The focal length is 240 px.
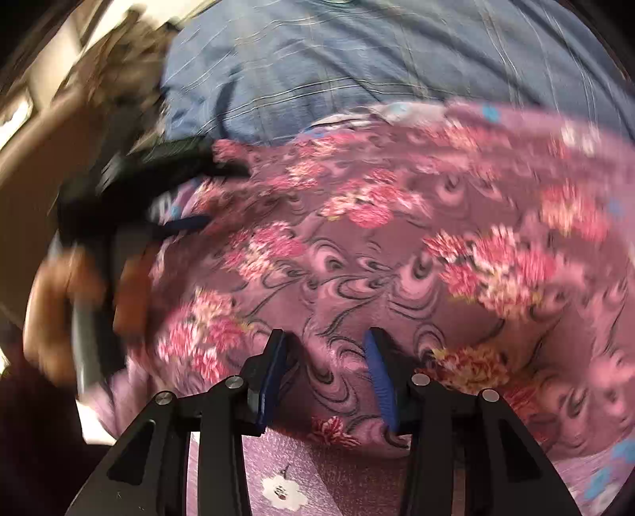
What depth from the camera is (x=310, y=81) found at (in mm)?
303

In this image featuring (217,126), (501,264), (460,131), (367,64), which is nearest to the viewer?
(501,264)

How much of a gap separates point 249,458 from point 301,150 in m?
0.314

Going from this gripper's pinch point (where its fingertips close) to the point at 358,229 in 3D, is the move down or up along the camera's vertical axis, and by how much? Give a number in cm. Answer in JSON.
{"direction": "up", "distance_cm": 6.3}

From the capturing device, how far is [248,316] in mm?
140

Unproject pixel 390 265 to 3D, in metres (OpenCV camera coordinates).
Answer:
(0.037, -0.003, 0.130)

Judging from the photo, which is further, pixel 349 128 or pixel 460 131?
pixel 349 128

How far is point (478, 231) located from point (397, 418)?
0.110m

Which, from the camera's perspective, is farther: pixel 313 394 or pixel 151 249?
pixel 151 249

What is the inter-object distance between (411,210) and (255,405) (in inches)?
5.36

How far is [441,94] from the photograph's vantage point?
0.244 m

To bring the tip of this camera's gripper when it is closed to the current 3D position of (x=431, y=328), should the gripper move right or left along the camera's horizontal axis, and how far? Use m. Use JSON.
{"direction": "right", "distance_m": 0.050}

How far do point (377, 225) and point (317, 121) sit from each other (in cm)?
29.6

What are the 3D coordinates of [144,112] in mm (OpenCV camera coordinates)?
(-527, -473, 457)

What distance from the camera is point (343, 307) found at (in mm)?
125

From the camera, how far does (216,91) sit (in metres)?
0.367

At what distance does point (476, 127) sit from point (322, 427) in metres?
0.298

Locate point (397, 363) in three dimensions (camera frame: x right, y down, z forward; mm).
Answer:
(29, 35, 86)

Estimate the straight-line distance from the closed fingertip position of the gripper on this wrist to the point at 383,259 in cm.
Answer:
5.5

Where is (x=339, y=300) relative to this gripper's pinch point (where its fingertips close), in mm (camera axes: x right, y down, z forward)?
(8, -21, -1)

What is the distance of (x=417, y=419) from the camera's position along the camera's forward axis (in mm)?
61

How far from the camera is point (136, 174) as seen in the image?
0.114 m

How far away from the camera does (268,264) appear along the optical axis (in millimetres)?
162

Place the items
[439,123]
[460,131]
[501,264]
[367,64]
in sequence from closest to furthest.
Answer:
1. [501,264]
2. [460,131]
3. [439,123]
4. [367,64]

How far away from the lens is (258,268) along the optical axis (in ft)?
0.536

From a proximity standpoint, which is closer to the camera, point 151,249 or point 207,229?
point 151,249

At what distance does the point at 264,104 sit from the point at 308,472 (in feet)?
1.605
